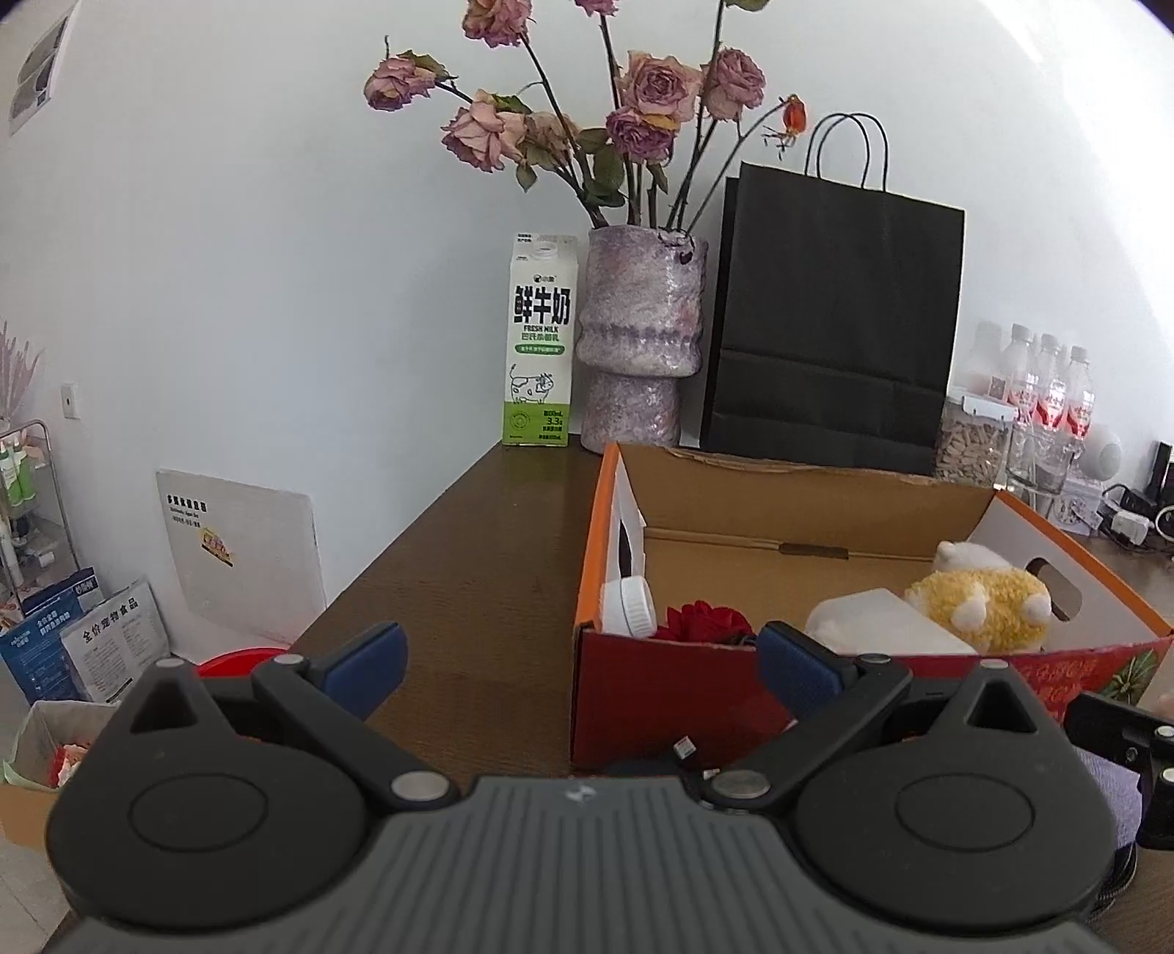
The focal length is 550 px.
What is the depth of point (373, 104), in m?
0.412
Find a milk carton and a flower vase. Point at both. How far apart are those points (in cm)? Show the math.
Milk carton: pixel (544, 273), depth ≈ 54.6 cm
Flower vase: pixel (646, 276), depth ≈ 50.3 cm
Offset across the image ≈ 10.4 cm
Depth offset = 54.6 − 50.3 = 4.3 cm
Total distance = √(offset across the image² + depth offset²) = √(10.4² + 4.3²) = 11.3 cm
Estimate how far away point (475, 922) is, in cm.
3.8
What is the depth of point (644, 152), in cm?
41.6
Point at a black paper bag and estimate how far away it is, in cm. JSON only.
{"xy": [837, 282], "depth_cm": 49.0}
